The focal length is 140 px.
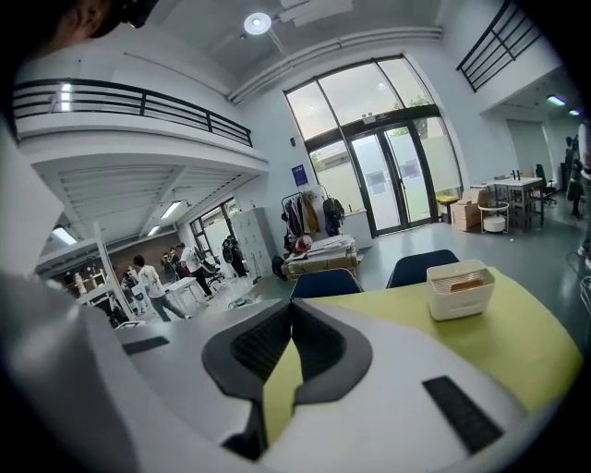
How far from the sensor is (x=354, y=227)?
9.006 ft

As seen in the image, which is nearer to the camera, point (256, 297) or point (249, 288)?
point (256, 297)

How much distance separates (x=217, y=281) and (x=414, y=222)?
6.11 m

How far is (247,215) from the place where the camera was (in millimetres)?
3435

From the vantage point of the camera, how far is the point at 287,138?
3020mm

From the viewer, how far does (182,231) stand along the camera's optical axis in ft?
16.48

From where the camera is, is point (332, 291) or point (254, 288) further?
point (254, 288)

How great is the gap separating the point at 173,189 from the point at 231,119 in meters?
2.27

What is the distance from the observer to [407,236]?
8.136ft

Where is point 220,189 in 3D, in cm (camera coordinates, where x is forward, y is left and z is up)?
(400.0, 233.8, 137.2)

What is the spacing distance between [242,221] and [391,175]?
382.0cm

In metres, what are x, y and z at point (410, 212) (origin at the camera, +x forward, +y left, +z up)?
(2.683, -2.701, 0.474)

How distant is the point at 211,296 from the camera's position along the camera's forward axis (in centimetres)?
332.6

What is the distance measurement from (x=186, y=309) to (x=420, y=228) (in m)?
6.03

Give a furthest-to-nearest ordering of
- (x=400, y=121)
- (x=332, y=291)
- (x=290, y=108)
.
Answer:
(x=290, y=108) > (x=400, y=121) > (x=332, y=291)

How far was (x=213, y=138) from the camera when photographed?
1820 millimetres

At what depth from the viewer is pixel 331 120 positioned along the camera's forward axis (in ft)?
9.04

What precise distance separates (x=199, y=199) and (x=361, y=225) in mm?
4830

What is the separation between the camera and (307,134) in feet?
9.94

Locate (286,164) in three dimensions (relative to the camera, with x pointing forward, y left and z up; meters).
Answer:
(3.188, 0.186, 1.663)

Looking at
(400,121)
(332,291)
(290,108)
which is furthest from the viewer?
(290,108)

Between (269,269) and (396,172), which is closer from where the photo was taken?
(396,172)

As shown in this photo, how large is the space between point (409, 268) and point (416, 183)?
10.614 ft
